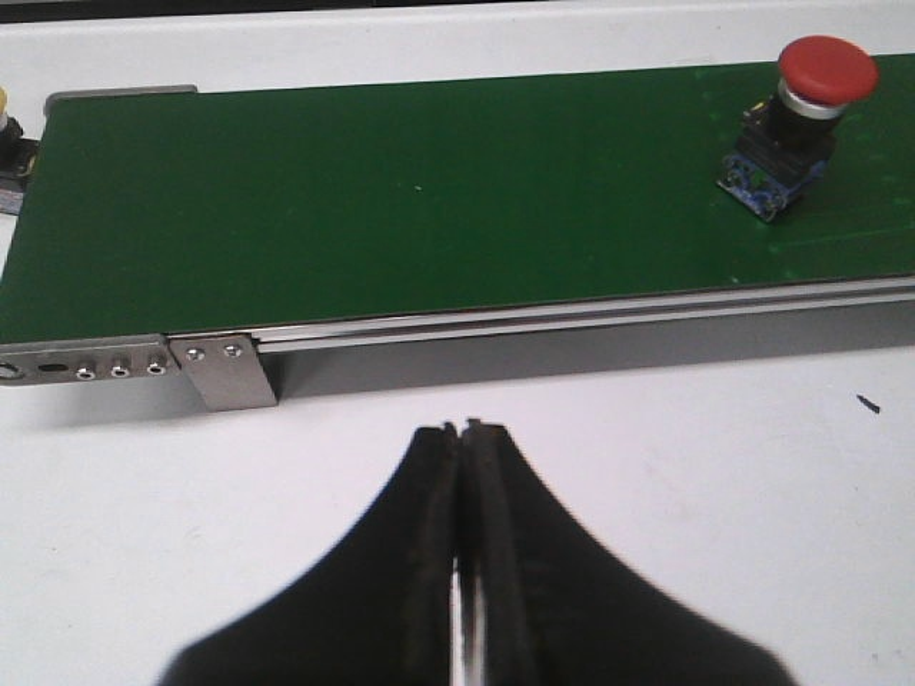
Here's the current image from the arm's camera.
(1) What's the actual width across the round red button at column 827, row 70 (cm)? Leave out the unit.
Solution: 3.7
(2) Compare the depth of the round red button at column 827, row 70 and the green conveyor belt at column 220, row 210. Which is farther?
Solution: green conveyor belt
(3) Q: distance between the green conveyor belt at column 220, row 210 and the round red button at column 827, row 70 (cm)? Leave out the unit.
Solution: 27.0
